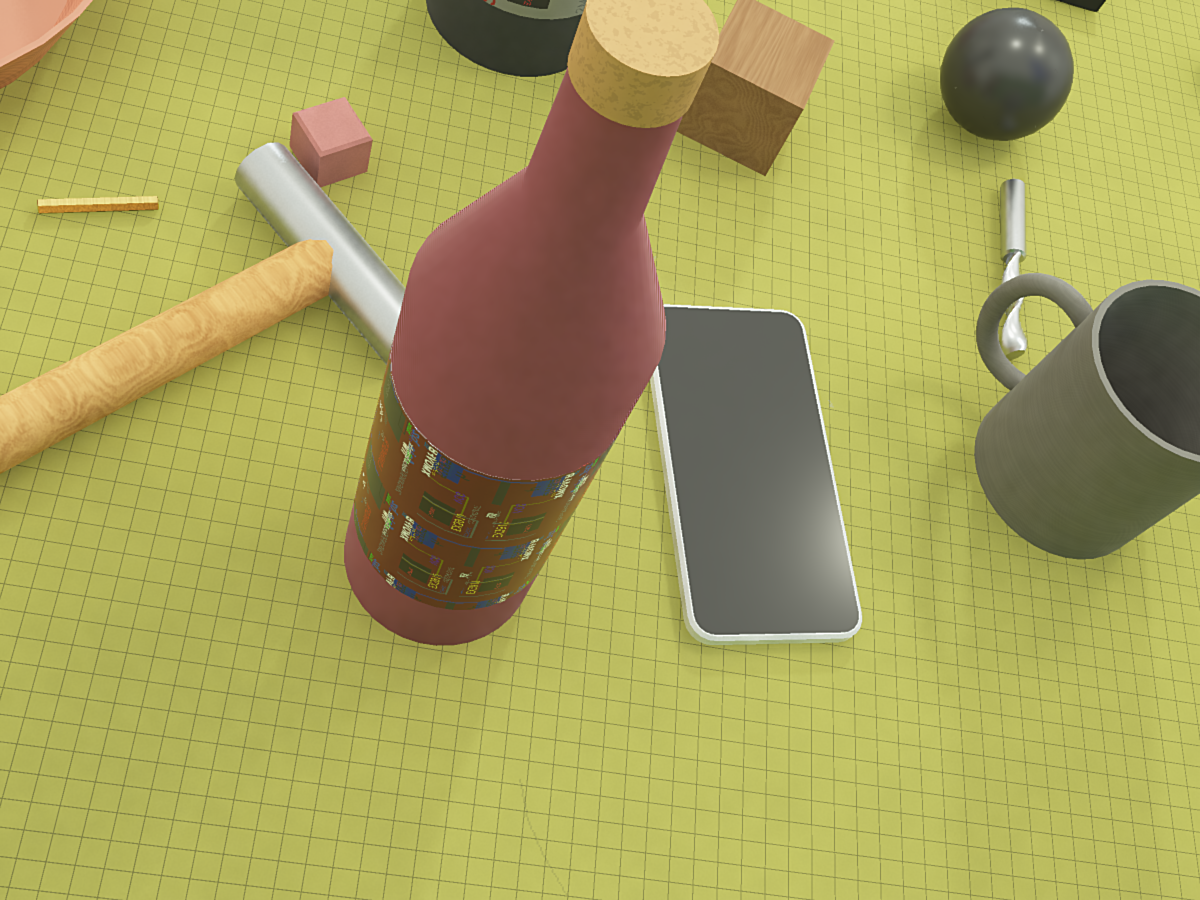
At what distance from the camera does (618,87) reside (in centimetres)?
30.2

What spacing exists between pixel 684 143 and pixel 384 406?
311mm

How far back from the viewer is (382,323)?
0.577m

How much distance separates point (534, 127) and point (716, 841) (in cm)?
34.3

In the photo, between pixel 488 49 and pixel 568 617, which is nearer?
pixel 568 617

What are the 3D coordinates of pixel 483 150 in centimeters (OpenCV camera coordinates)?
(-5.5, -14.1, 66.1)

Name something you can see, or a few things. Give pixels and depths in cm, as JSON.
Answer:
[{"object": "phone", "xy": [750, 481], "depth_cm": 60.5}]

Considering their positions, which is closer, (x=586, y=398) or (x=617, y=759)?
(x=586, y=398)

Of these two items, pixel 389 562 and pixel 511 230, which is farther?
pixel 389 562

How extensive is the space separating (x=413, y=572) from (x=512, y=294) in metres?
0.158

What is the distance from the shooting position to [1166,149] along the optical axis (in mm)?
783

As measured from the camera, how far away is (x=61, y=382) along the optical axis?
527mm

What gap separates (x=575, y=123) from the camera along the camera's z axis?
1.047ft

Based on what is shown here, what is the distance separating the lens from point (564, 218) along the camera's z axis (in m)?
0.343

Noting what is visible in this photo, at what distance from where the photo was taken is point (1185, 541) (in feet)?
2.170

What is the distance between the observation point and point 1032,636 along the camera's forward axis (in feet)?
2.021

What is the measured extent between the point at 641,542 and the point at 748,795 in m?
0.111

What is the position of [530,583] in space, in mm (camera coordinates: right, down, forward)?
(-26, 50, 527)
